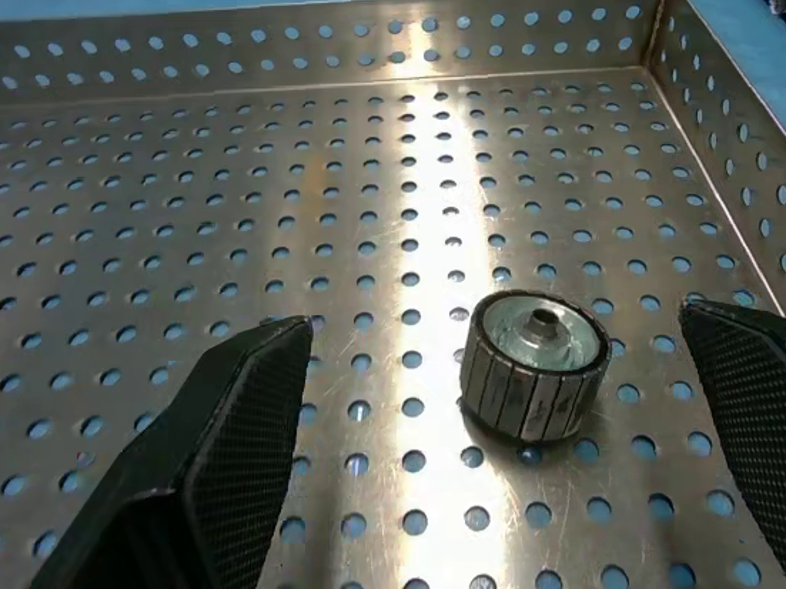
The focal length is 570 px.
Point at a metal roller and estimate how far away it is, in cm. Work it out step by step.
Pixel: (535, 352)
Edges: (504, 434), (556, 297)
Size in the image = √((556 - 504)² + (434 - 297)²) = 147 px
Actual size ≈ 3.7 cm
Depth = focal length × actual size / size in the image = 570 × 3.7 / 147 = 14.3 cm
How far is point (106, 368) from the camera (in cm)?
16.4
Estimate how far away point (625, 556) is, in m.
0.129
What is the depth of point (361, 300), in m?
0.181
